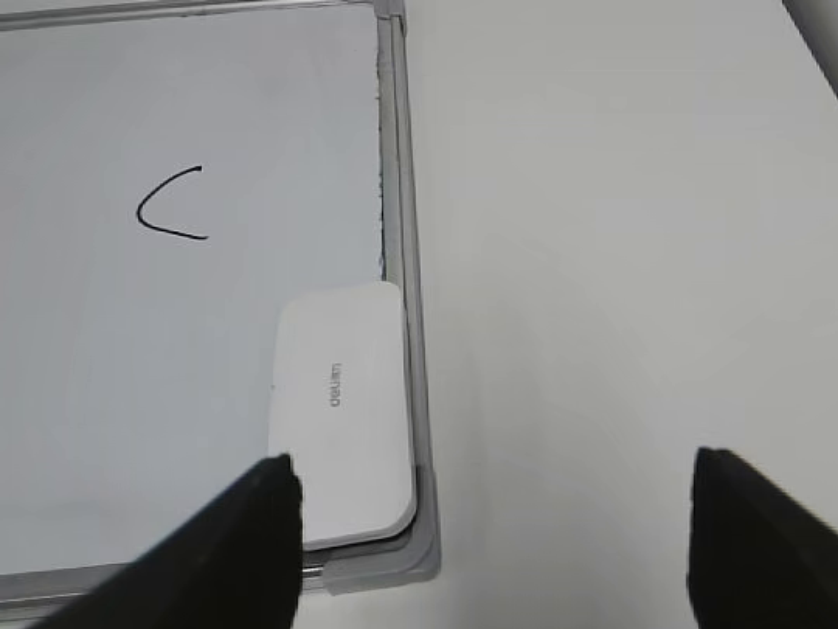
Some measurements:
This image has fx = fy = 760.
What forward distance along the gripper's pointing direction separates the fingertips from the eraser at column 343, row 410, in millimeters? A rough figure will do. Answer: Looking down the gripper's axis, the fingertips are behind the eraser at column 343, row 410 by 194 mm.
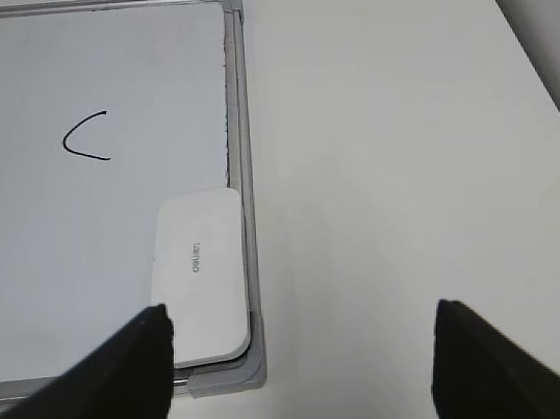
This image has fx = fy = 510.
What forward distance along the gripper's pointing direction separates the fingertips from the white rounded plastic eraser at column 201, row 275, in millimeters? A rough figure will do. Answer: Looking down the gripper's axis, the fingertips are behind the white rounded plastic eraser at column 201, row 275 by 193 mm.
